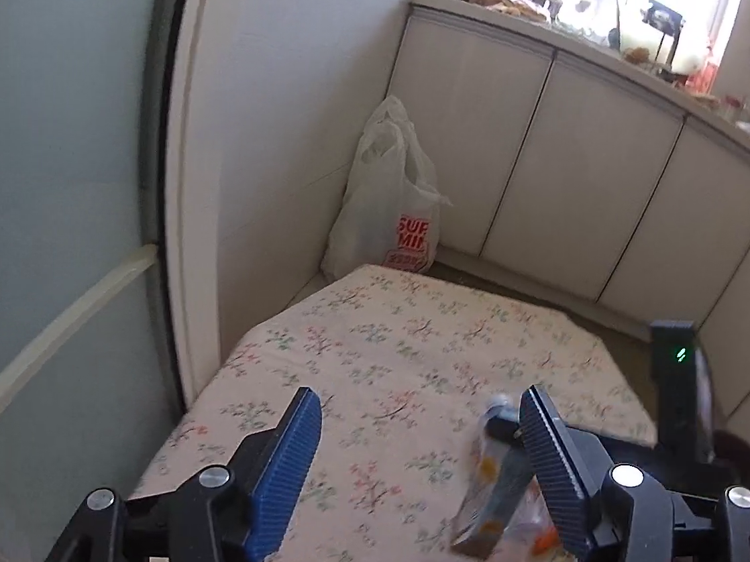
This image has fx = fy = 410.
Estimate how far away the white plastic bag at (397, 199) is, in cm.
103.6
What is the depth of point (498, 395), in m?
0.526
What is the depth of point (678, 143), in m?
0.930
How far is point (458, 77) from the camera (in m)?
0.988
